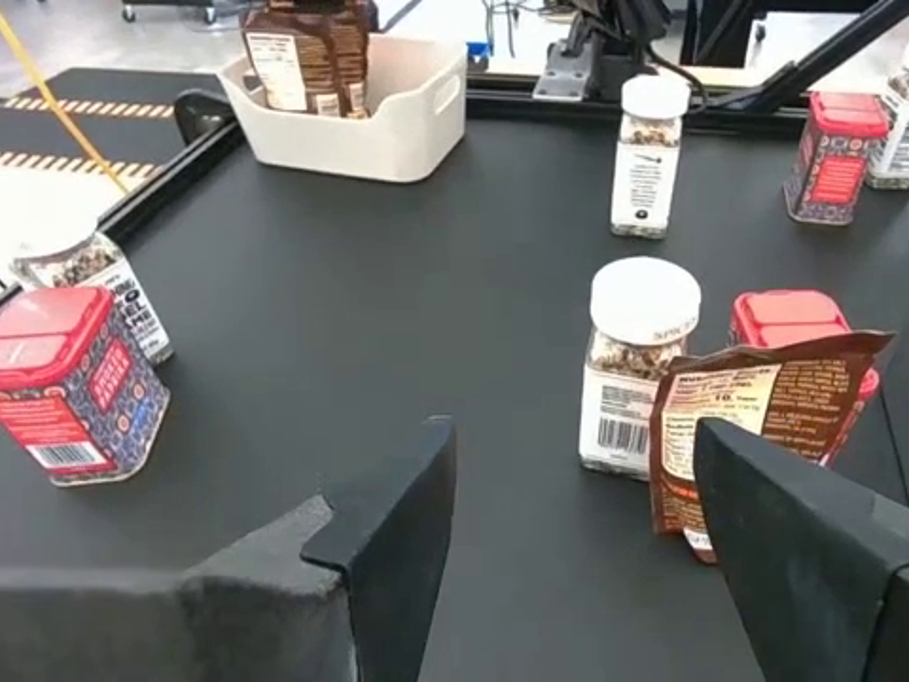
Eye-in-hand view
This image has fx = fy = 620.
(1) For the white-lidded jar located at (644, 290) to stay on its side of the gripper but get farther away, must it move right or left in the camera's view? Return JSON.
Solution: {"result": "right"}
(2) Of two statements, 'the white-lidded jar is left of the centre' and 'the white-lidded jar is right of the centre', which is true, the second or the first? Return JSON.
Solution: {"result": "the second"}
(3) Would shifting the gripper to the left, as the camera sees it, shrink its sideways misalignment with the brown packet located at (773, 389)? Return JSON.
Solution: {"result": "no"}
